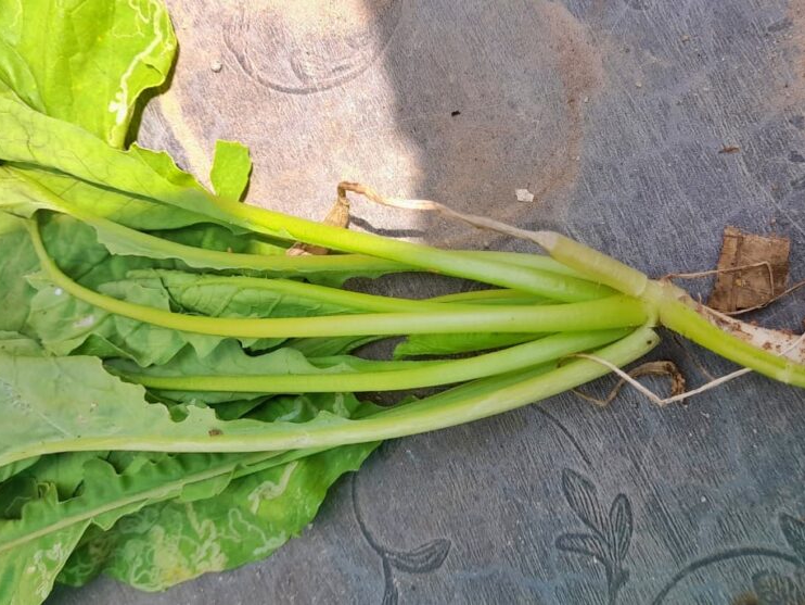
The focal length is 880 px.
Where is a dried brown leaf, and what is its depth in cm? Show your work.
Pixel: (750, 271)
Edges: (717, 310), (776, 237)
Span in the image = √((776 − 717)² + (310 − 237)²) = 94 px
Actual span ≈ 2.9 cm
Distance = focal length × actual span ÷ span in the image = 880 × 2.9 ÷ 94 = 27.1 cm
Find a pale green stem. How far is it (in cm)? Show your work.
Pixel: (367, 322)
Edges: (42, 268), (641, 322)
Span in the image = √((641 − 42)² + (322 − 268)²) = 601 px
Actual span ≈ 17.7 cm
Distance = focal length × actual span ÷ span in the image = 880 × 17.7 ÷ 601 = 25.9 cm
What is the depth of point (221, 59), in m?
0.307
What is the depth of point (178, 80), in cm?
30.8
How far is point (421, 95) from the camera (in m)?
0.298
